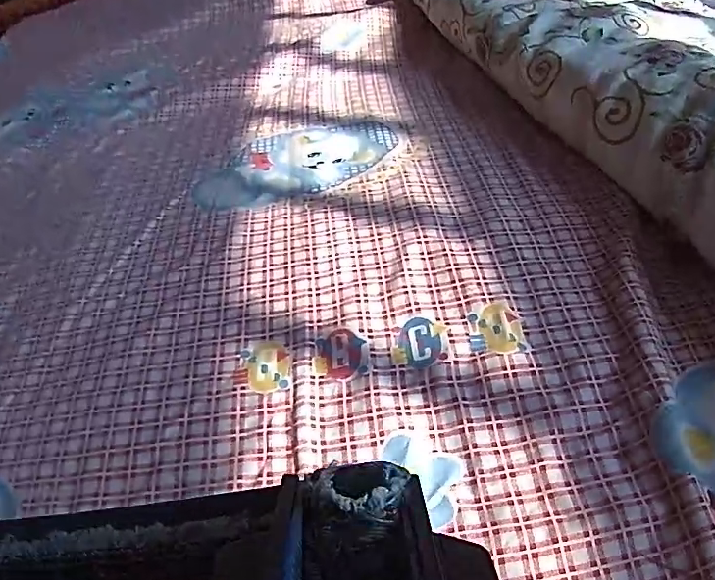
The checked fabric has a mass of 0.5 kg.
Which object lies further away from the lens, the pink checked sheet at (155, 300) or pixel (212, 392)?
The pink checked sheet at (155, 300), I'd say.
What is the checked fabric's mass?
0.5 kg
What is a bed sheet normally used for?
It is used to cover a mattress so someone can sleep on it.
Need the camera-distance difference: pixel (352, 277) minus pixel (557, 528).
The gap is 0.144 m.
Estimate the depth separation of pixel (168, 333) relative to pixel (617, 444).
Roughly 0.097 m.
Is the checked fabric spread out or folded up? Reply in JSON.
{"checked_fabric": "spread out"}
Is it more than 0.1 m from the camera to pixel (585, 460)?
Yes
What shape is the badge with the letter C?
The badge with the letter C is round.
